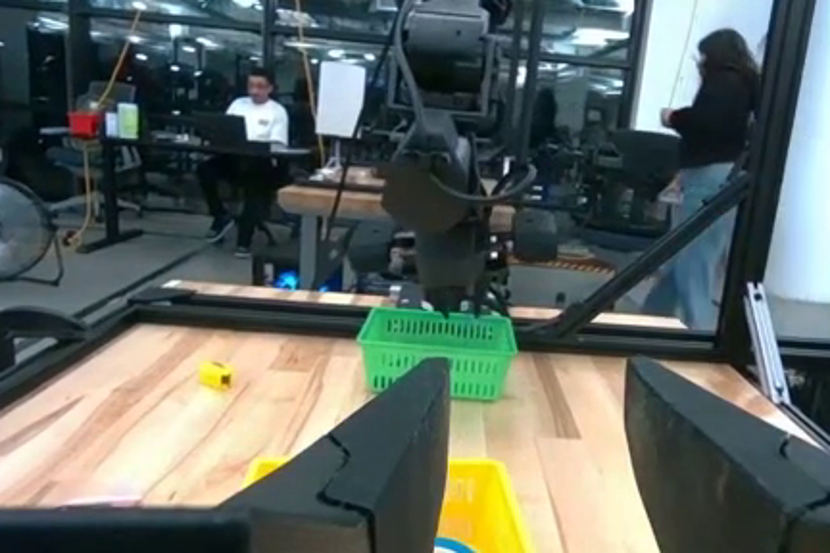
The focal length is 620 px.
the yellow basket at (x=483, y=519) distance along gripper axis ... 21.5 centimeters
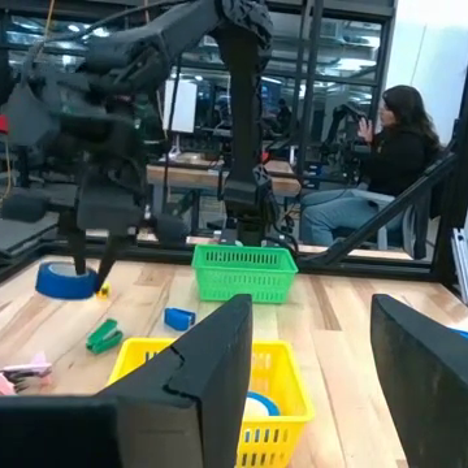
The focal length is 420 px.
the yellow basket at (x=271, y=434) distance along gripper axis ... 14.1 centimeters
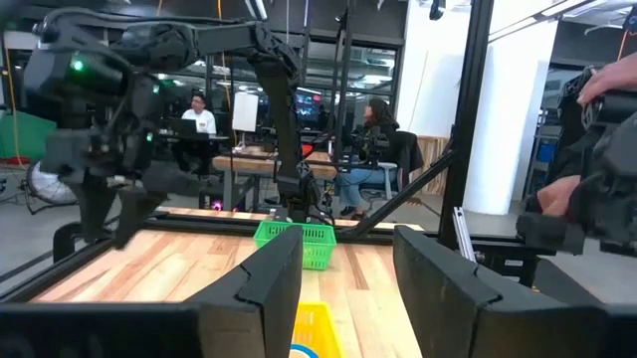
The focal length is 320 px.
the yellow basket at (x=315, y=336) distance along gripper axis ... 20.3 centimeters
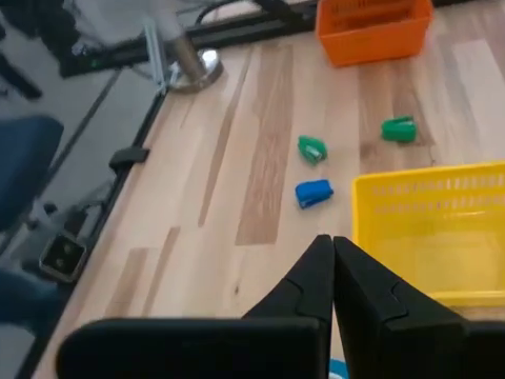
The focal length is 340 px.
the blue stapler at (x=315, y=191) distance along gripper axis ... 23.7 centimeters
